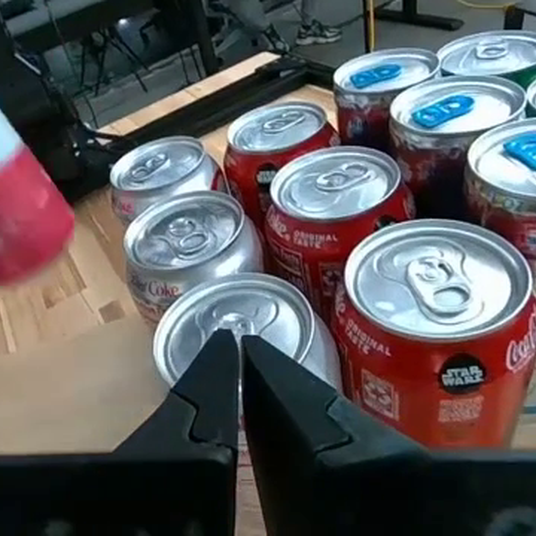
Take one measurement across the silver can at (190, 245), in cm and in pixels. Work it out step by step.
Actual size ≈ 5.6 cm
Opposite edges: (127, 278), (246, 218)
Size in pixels = sqrt((246 - 127)^2 + (278 - 218)^2) = 133 px
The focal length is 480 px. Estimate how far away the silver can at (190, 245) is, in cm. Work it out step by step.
Depth = focal length * actual size / size in pixels = 480 * 5.6 / 133 = 20.2 cm
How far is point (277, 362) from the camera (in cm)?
8.6
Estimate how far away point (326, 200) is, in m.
0.197
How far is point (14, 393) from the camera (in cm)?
33.4
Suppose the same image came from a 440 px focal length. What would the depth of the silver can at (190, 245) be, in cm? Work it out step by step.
Depth = focal length * actual size / size in pixels = 440 * 5.6 / 133 = 18.5 cm
